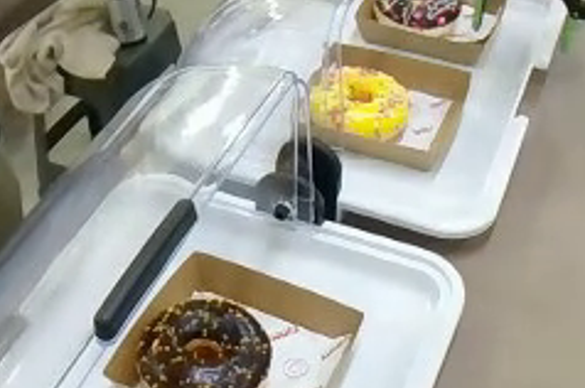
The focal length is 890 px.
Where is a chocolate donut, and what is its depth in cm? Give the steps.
Location: (207, 347)
Opposite edges: (147, 326), (262, 383)
Size in pixels = sqrt((262 - 147)**2 + (383 - 326)**2) = 128 px
Physical size ~ 9.3 cm
Distance from the camera = focal length * physical size / size in pixels = 890 * 9.3 / 128 = 64.7 cm
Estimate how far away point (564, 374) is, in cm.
65.0
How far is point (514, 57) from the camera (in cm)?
89.2
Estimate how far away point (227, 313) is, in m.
0.633
